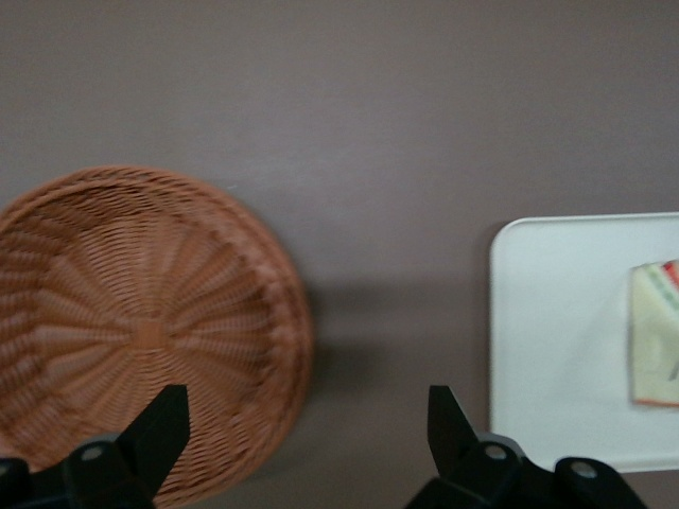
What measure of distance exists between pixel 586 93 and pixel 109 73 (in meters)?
0.44

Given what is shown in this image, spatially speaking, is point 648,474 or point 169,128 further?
point 648,474

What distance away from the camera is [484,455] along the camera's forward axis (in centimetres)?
10.3

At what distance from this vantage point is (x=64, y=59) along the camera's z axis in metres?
0.36

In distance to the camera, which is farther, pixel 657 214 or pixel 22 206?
pixel 657 214

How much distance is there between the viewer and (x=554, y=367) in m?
0.41

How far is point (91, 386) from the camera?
38.0 cm

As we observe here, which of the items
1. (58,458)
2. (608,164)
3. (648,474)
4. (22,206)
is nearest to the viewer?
(22,206)

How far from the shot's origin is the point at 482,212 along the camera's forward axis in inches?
15.63

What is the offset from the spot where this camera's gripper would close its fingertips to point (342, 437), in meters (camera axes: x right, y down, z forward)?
(0.012, 0.124, 0.245)

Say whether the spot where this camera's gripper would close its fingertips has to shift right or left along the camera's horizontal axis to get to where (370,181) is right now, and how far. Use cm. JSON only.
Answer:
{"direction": "right", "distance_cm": 3.9}

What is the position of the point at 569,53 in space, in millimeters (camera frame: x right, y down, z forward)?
(215, -196, 388)

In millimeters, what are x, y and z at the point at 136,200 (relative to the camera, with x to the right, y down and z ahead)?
(-176, -51, 350)

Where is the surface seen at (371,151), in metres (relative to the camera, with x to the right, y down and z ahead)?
(0.028, -0.102, 0.386)

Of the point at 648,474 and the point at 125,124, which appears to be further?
the point at 648,474

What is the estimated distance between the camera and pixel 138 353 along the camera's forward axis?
0.38 meters

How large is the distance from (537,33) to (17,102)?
478 millimetres

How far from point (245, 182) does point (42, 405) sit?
27.4 cm

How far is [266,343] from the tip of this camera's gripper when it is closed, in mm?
226

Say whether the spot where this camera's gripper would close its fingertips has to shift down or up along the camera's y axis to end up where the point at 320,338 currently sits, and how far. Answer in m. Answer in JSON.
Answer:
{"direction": "down", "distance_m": 0.024}

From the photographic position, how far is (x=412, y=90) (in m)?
0.38

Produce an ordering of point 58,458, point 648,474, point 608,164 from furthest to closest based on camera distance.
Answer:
1. point 648,474
2. point 608,164
3. point 58,458

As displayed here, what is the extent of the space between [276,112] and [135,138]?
0.13 metres

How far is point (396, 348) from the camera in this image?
0.40m

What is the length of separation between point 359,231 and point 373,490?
26.2 centimetres

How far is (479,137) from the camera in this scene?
15.37 inches

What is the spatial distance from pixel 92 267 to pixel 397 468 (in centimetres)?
35.0
